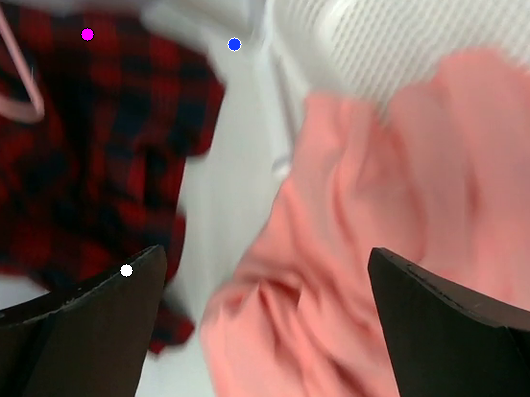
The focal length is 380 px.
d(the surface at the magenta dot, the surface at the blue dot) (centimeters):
18
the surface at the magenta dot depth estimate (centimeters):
45
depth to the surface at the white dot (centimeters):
11
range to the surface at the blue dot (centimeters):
50
